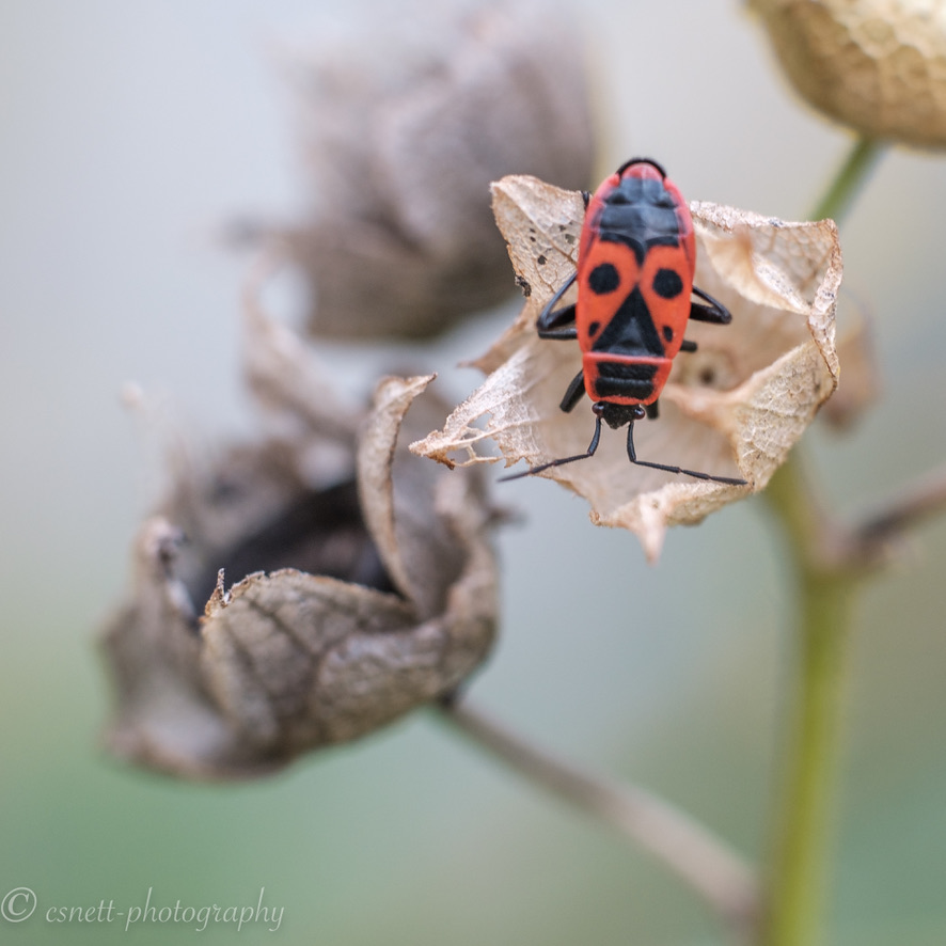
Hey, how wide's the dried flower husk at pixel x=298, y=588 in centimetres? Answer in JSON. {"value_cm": 1.8}
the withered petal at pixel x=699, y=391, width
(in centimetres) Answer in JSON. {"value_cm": 1.4}
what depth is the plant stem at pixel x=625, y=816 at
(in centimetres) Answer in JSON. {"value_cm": 7.4}
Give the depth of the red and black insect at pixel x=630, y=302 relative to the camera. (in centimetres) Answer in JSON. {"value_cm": 5.5}
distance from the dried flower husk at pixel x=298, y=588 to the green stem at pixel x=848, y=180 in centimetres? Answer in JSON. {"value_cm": 2.6}
